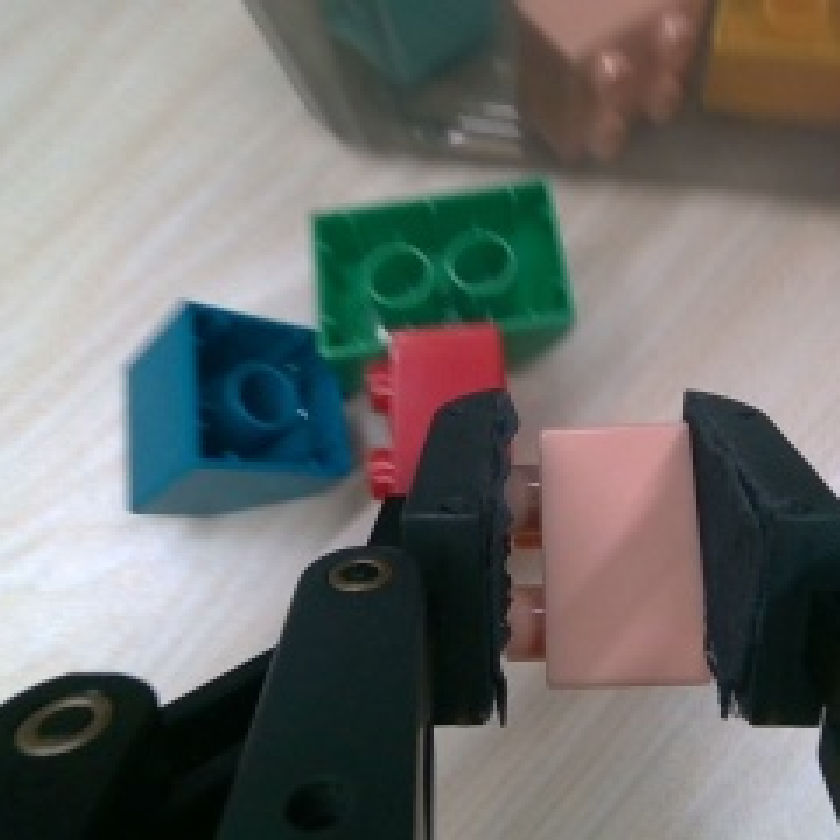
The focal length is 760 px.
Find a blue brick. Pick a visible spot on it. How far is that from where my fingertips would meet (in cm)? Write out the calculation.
Where the fingertips would meet: pixel (596, 470), depth: about 11.4 cm
Blue brick: pixel (239, 446), depth: about 14.2 cm
Forward = object depth - fingertip depth = 14.2 - 11.4 = 2.8 cm
Right of the fingertips: about -6.4 cm
Down from the fingertips: about -0.3 cm
Total distance = sqrt(forward^2 + right^2 + down^2) = sqrt(2.8^2 + (-6.4)^2 + (-0.3)^2) = 7.0 cm
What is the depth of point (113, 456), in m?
0.16
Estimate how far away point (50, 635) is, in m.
0.15
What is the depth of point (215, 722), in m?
0.07
